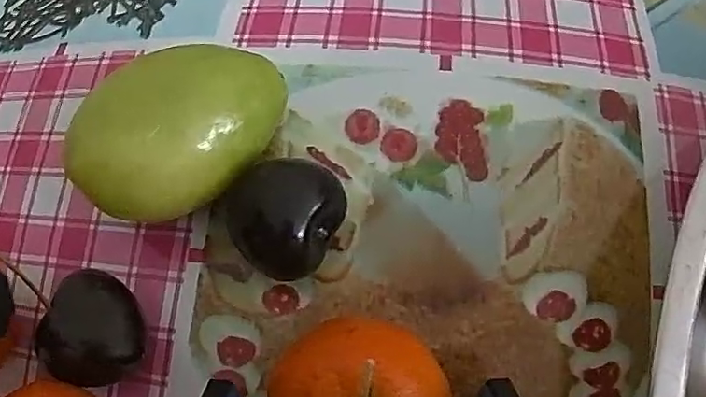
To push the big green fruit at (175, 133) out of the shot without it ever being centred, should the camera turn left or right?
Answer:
right
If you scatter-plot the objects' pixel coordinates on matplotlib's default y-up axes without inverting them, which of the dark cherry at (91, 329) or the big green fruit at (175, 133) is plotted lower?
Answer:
the big green fruit
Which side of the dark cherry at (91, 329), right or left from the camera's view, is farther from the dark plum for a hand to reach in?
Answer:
left
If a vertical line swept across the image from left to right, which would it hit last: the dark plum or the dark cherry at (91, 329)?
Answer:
the dark plum
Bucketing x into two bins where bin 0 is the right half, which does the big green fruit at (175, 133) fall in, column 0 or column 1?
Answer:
column 1
